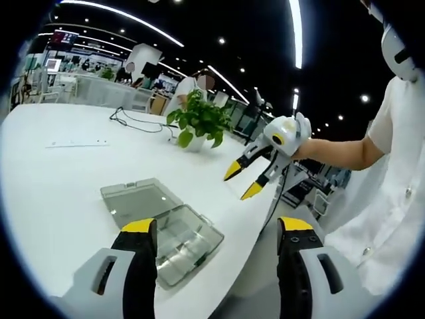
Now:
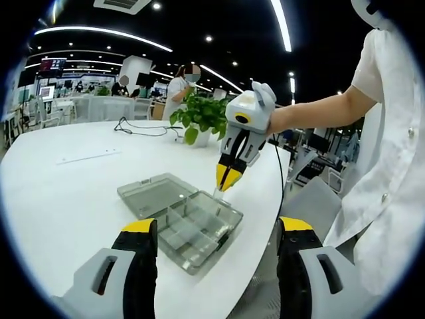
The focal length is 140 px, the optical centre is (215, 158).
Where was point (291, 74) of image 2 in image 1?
[296, 90]
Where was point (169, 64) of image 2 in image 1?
[177, 59]
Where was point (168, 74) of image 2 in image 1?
[175, 69]
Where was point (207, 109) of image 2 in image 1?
[206, 115]
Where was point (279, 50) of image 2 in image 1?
[289, 65]
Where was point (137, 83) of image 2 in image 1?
[143, 72]
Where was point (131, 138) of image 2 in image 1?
[125, 131]
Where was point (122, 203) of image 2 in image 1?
[104, 205]
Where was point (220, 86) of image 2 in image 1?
[224, 90]
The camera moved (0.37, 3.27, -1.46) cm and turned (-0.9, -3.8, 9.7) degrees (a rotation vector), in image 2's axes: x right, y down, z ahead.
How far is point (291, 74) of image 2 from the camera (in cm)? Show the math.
Match in image 1: (296, 90)
Lens distortion: too large to triangulate
Depth ≈ 335.5 cm
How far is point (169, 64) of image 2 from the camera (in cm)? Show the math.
Match in image 1: (177, 59)
Lens distortion: too large to triangulate
Depth ≈ 468.0 cm
